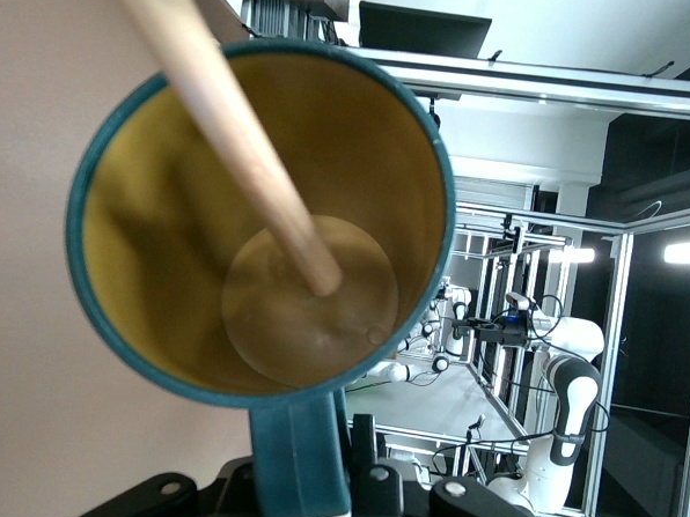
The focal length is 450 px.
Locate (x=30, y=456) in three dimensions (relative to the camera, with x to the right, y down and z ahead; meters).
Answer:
(-0.265, 0.167, 0.377)

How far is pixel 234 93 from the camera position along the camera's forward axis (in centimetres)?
8.8

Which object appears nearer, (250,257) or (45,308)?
(250,257)

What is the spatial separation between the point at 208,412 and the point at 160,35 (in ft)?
2.526

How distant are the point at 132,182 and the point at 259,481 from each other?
0.247 feet

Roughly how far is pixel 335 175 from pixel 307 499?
0.092 metres

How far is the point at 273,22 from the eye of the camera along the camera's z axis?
723 millimetres

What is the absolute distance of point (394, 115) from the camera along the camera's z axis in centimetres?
10.6

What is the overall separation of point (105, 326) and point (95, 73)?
396 mm

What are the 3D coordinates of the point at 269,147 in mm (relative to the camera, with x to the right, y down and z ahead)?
(-16, -24, 98)

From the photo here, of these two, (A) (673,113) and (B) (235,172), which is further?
(A) (673,113)

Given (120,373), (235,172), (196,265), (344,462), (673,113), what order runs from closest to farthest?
(235,172), (344,462), (196,265), (120,373), (673,113)

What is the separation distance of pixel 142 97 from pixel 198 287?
0.063 metres

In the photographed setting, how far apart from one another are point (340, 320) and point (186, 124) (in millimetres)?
75

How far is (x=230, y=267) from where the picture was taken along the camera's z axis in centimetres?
16.2

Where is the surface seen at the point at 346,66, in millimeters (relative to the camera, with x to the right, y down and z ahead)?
(0, -43, 101)

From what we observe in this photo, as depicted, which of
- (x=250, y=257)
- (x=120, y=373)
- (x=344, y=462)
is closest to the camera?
(x=344, y=462)

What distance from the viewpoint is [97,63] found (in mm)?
400

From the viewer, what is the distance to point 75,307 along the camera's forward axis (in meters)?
0.410

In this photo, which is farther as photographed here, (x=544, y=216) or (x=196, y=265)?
(x=544, y=216)

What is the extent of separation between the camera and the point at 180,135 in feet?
0.368

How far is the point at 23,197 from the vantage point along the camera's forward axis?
34.0 cm

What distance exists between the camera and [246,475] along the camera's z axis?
11.5 cm
